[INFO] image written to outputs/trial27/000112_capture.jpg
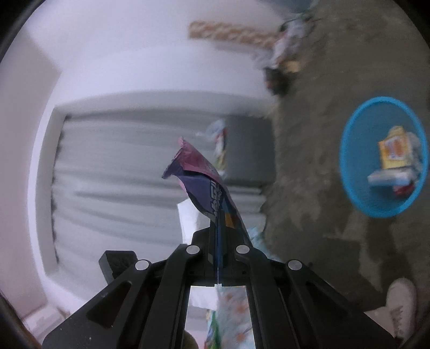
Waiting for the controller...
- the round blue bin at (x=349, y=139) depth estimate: 30 cm
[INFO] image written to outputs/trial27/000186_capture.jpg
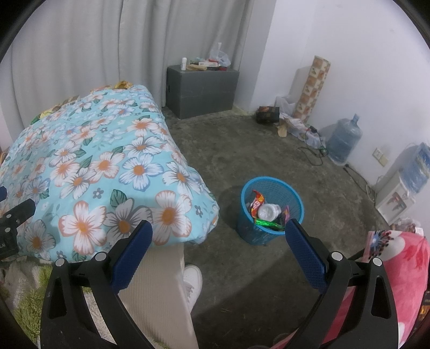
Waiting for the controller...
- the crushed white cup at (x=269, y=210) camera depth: 54 cm
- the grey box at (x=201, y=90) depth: 116 cm
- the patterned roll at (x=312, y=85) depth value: 116 cm
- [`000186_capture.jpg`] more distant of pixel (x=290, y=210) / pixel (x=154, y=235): pixel (x=290, y=210)
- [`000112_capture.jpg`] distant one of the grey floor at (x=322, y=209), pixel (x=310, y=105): pixel (x=310, y=105)
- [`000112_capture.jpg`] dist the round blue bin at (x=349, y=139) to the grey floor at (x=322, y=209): 44 cm
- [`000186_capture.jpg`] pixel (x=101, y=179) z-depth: 19 cm
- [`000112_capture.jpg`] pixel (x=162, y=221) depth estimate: 127 cm
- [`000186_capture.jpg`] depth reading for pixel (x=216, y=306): 47 cm
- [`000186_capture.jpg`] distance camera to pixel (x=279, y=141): 125 cm
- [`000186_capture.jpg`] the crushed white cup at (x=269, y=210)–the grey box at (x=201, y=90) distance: 105 cm
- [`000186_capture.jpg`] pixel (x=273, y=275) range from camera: 58 cm
